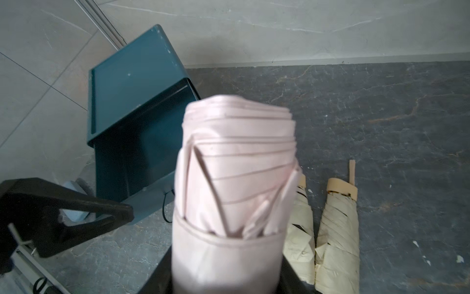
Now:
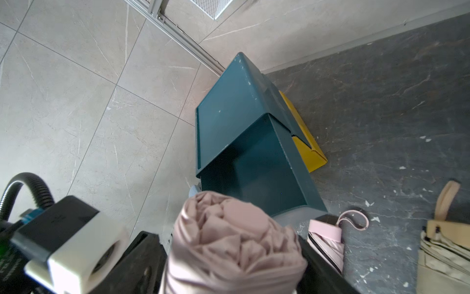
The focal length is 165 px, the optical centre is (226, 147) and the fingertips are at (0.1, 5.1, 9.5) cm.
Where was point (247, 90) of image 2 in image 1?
[166, 57]
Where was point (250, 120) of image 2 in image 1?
[169, 83]
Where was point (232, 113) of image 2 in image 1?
[147, 76]
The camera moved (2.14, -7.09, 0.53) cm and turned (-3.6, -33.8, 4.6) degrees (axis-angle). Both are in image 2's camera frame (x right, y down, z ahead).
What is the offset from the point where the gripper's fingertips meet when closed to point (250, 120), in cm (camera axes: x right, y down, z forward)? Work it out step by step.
Match in image 1: (169, 83)
Lens distortion: small
Corrected for the turn = (169, 83) rotated by (3.6, 33.8, -4.6) degrees = (264, 74)
Shift in y = 74 - 120 = -46 px
Pixels from centre = 74 - 147 = -73 px
Depth = (focal length · move down - pixels from centre · move ahead) / shift = (165 · (-7.09) - (-73) · 0.53) / (-46) = (-1169.85 - (-38.69)) / (-46) = -1131.16 / (-46) = 24.6 cm
Right of the camera ≈ 3.6 cm
Down from the camera ≈ -3.7 cm
From the fingertips = (right, down, depth) - fingertips = (3.6, -3.7, 24.6) - (0.1, 5.1, 9.5) = (3.5, -8.8, 15.1) cm
Would the fingertips close on that exact spot? no
